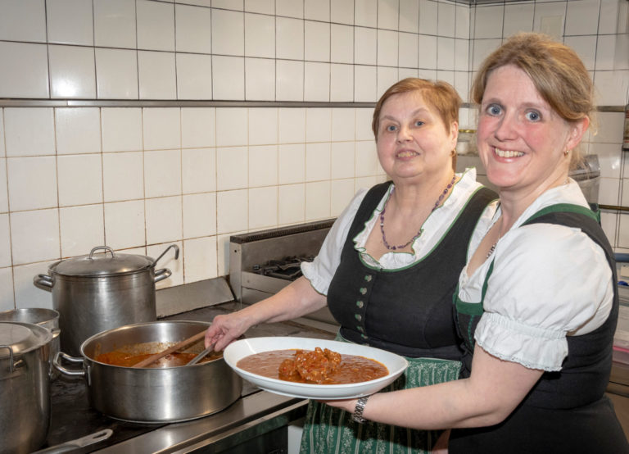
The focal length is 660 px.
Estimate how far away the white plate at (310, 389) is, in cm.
125.0
